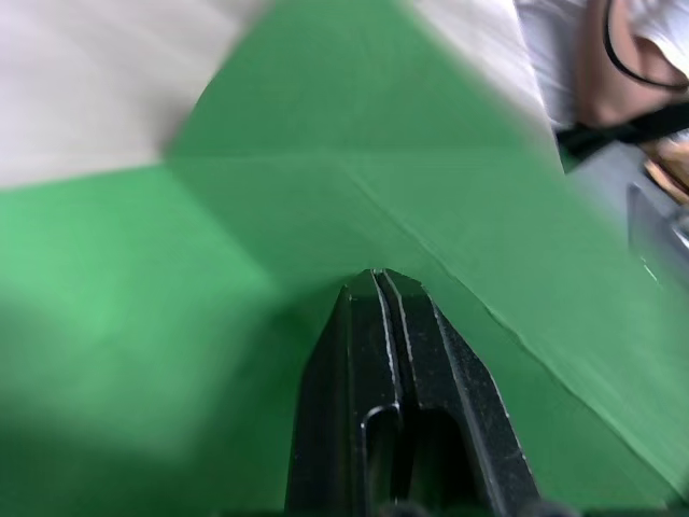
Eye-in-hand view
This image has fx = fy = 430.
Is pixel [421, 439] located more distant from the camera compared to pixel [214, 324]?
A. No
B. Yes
A

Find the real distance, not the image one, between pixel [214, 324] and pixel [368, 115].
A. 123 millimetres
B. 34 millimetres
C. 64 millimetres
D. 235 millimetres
C

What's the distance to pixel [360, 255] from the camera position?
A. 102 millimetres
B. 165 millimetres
A

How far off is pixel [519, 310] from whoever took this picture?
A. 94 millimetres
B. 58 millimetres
A

